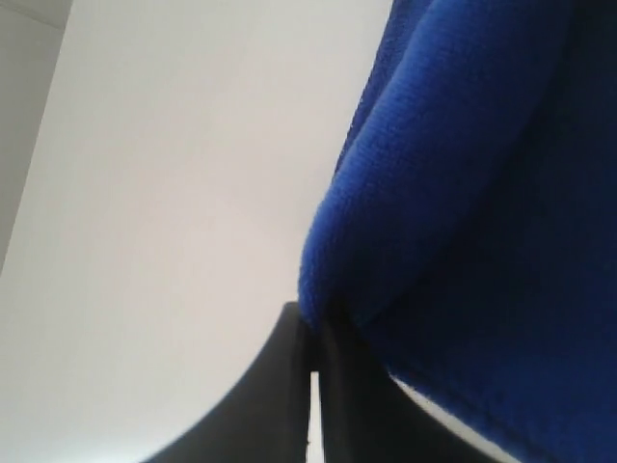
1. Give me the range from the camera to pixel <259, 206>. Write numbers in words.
twenty centimetres
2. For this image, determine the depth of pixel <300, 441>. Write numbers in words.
seven centimetres
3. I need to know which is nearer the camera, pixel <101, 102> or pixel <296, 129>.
pixel <296, 129>
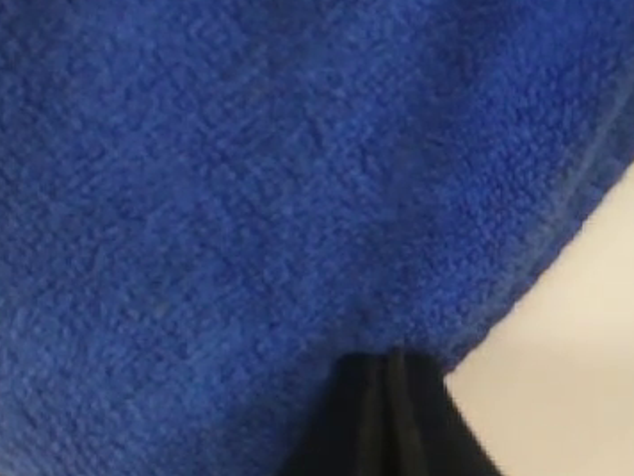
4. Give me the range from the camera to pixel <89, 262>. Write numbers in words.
eleven centimetres
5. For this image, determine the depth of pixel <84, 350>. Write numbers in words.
eleven centimetres
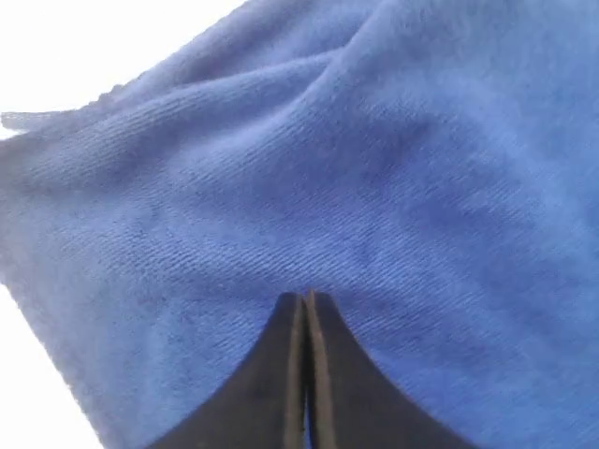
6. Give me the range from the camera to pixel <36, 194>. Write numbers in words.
fourteen centimetres
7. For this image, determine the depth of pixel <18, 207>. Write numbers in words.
fourteen centimetres
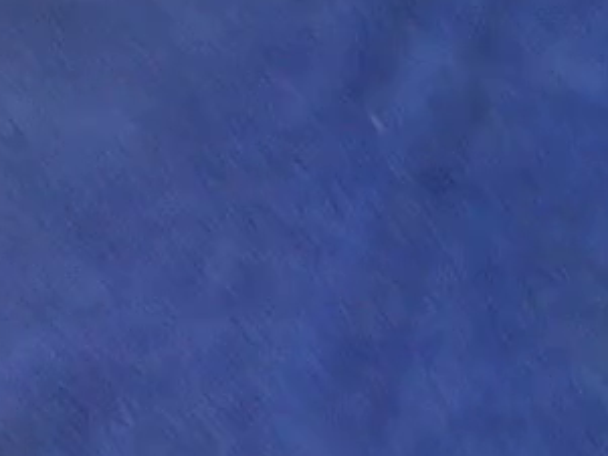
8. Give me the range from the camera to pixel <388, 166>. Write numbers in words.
twenty-two centimetres
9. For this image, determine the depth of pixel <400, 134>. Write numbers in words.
twenty-two centimetres
